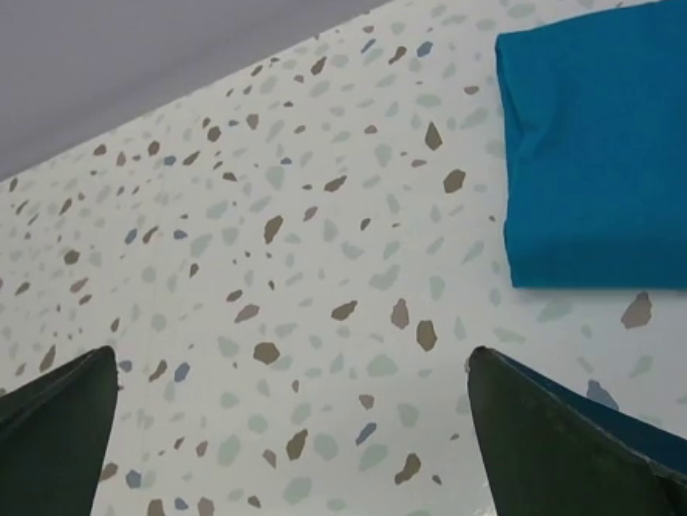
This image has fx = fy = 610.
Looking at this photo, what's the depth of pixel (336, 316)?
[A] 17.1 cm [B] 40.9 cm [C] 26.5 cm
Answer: [B]
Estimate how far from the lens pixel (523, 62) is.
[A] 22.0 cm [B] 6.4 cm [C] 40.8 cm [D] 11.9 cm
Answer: [C]
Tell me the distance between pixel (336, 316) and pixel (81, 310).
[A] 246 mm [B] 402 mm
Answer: [A]
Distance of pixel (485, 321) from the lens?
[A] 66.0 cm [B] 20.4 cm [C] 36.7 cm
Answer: [C]
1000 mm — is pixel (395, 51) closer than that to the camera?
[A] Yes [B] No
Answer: [A]
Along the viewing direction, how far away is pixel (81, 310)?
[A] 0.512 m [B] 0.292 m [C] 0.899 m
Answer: [A]
